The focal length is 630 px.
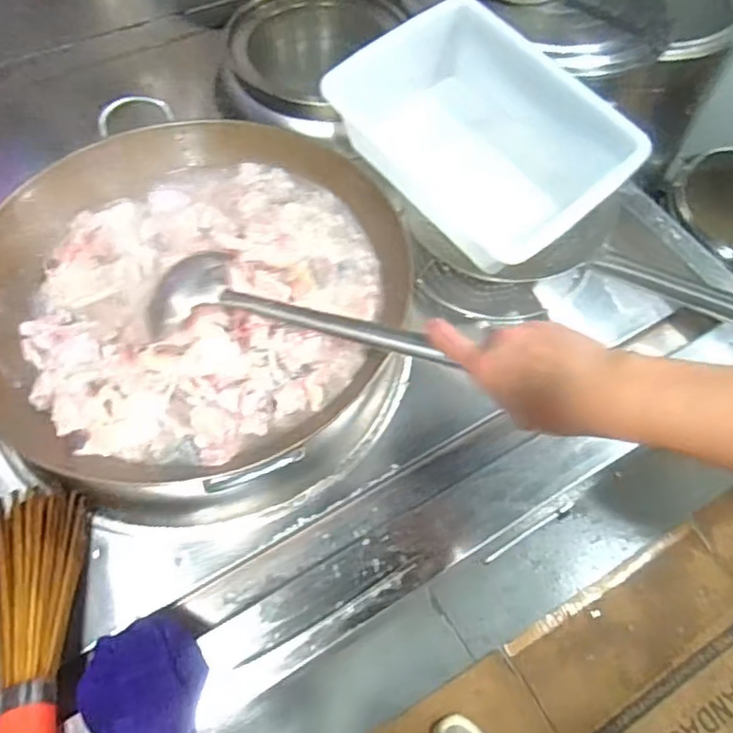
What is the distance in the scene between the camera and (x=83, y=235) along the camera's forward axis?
2.602ft

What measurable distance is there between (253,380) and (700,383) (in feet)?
1.426

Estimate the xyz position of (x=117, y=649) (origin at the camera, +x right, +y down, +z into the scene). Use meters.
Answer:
(-0.221, 0.250, 0.572)

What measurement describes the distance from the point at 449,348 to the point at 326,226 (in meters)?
0.360

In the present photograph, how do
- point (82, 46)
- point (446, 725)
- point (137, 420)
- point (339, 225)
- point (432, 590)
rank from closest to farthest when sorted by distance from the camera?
point (137, 420)
point (339, 225)
point (82, 46)
point (446, 725)
point (432, 590)

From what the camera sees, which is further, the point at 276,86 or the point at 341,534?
the point at 276,86

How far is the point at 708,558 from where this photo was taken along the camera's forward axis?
5.118 ft

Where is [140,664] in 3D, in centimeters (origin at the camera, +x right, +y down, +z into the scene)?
(-20.0, 26.4, 57.2)

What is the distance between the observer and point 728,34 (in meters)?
1.236

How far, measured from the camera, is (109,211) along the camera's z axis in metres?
0.813

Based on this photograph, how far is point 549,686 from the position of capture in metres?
1.359

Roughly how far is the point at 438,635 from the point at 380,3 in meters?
1.289

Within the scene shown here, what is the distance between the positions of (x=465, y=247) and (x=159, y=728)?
2.060 ft

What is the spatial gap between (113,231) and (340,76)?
36.0cm

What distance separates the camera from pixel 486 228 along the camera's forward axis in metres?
0.843

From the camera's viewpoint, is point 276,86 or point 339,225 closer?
point 339,225

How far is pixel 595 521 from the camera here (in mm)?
1574

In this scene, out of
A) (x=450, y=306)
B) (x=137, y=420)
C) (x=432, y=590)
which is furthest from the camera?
(x=432, y=590)

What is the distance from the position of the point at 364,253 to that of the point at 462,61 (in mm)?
356

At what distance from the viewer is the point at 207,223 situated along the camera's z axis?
2.607 feet

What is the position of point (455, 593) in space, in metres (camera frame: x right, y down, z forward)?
(0.206, 0.519, 1.464)

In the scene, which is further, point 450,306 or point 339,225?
point 450,306

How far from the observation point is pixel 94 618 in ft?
2.260
